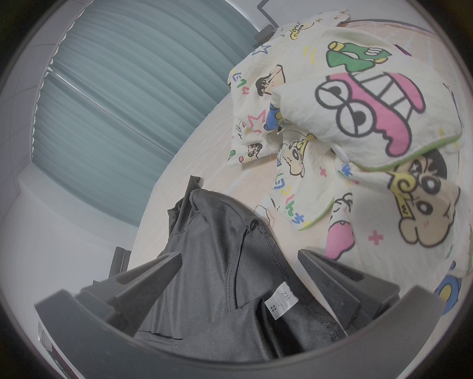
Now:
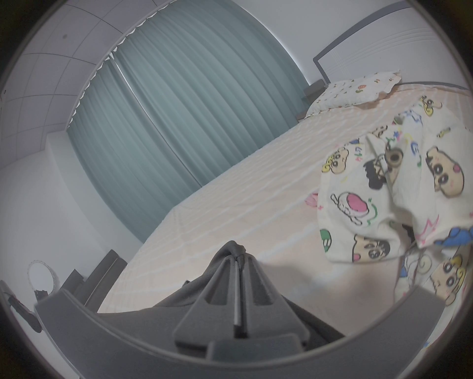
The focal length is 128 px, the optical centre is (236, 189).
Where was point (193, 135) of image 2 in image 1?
[151, 110]
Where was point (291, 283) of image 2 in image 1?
[220, 190]
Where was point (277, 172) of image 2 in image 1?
[223, 122]
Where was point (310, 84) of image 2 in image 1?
[259, 30]
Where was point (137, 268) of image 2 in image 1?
[140, 242]
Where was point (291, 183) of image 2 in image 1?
[230, 128]
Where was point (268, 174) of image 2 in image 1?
[217, 125]
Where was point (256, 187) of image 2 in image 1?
[209, 139]
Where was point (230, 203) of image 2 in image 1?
[192, 159]
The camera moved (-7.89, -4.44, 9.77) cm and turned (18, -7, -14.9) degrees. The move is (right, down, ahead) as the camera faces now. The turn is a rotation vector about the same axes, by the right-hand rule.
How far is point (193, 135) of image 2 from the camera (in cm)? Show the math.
Match in image 1: (151, 110)
Lens distortion: too large to triangulate
Depth: about 123.4 cm
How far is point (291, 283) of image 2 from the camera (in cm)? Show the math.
Match in image 1: (220, 190)
Lens distortion: too large to triangulate
Depth: about 12.8 cm
